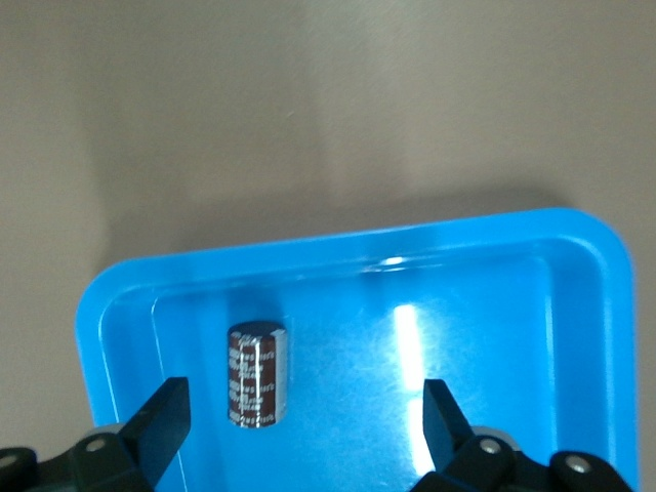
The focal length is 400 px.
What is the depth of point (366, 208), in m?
0.21
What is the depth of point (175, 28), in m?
0.20
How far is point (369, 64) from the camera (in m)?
0.20
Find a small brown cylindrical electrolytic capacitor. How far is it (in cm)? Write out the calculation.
Location: (258, 342)
Edges: (257, 321), (257, 426)
Size in pixels = 426 − 321 = 105 px
Actual size ≈ 5.1 cm
Depth = focal length × actual size ÷ size in pixels = 400 × 5.1 ÷ 105 = 19.4 cm
